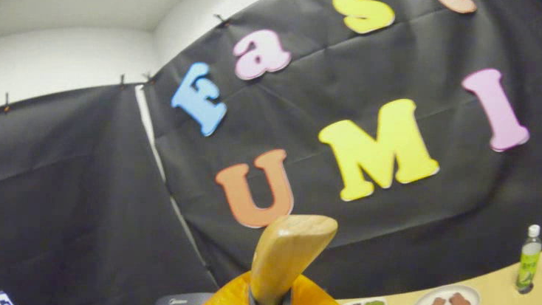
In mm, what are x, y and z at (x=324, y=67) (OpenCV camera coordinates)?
(199, -364, 827)

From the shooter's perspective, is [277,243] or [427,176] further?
[427,176]

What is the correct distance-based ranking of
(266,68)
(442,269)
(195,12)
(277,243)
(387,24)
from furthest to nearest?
(195,12) → (266,68) → (387,24) → (442,269) → (277,243)

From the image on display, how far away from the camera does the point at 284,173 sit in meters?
0.901

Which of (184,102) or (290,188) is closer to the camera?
(290,188)

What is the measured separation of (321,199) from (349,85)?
0.482 m

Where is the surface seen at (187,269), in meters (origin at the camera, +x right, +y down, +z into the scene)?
(-0.390, 0.612, 0.936)

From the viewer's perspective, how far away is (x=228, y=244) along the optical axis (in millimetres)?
955

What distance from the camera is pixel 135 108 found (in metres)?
1.047

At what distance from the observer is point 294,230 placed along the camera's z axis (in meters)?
0.093

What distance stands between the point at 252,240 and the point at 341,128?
2.032 ft

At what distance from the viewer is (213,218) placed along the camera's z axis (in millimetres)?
1003

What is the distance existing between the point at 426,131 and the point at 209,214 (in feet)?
3.145

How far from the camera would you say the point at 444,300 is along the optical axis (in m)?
0.399

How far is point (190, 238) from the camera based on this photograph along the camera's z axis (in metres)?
0.992

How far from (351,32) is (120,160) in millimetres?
1167

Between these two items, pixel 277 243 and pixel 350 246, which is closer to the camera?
pixel 277 243

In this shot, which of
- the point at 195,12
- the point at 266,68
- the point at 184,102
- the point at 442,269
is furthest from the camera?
the point at 195,12

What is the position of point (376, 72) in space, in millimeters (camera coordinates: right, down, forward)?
(373, -333, 745)

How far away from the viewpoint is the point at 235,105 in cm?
99.1

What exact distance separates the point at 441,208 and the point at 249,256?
78.6cm

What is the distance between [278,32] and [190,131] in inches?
25.77

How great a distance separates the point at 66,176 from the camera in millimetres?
892
